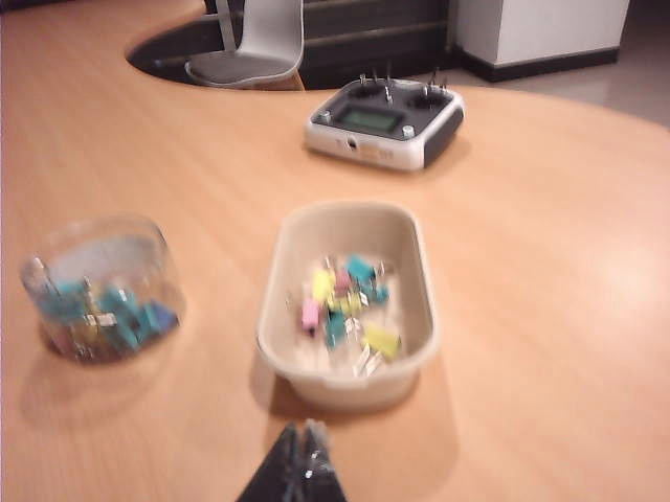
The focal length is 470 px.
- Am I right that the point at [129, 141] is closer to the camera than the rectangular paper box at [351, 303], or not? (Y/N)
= N
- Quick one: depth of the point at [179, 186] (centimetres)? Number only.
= 56.4
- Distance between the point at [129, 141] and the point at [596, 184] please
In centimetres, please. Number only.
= 60.7
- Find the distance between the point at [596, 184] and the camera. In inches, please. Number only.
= 20.0
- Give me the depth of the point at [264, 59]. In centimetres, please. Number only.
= 211.7
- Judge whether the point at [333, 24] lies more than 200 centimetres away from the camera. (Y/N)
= Y
